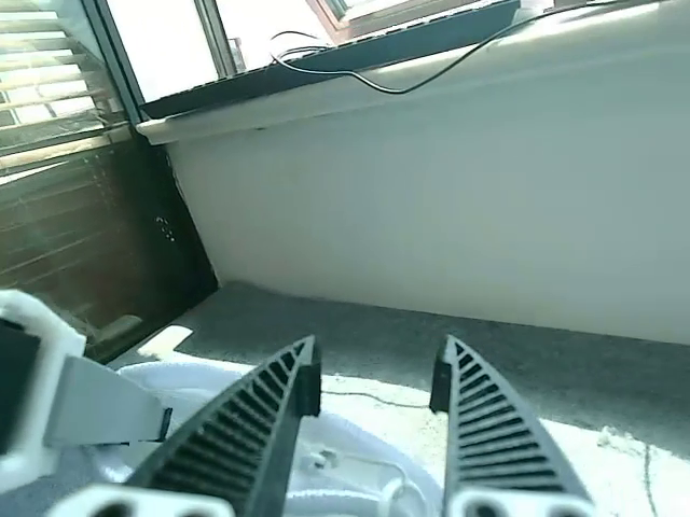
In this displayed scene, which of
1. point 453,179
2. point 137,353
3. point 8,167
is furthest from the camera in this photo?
point 137,353

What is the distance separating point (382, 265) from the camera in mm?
580

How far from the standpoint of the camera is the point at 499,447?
0.086 meters

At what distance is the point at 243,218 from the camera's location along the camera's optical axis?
698mm

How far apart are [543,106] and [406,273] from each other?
0.242 meters

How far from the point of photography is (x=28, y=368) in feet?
0.389

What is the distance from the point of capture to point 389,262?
1.869 ft

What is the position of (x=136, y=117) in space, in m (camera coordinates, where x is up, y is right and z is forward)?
(0.198, -0.311, 0.685)

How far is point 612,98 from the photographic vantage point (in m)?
0.354

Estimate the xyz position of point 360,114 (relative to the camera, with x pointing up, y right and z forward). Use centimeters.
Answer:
(14.6, 0.3, 49.1)

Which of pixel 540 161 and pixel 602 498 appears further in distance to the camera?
pixel 540 161

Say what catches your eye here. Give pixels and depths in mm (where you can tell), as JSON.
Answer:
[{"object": "white wall", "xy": [485, 193], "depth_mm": 453}, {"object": "pouch", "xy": [356, 464]}]

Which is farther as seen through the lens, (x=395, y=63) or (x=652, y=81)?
(x=395, y=63)

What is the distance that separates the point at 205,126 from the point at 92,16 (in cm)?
22.5

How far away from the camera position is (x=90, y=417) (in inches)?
5.30

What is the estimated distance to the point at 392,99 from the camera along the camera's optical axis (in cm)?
42.8

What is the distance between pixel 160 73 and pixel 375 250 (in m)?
0.430

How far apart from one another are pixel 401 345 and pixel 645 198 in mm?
259
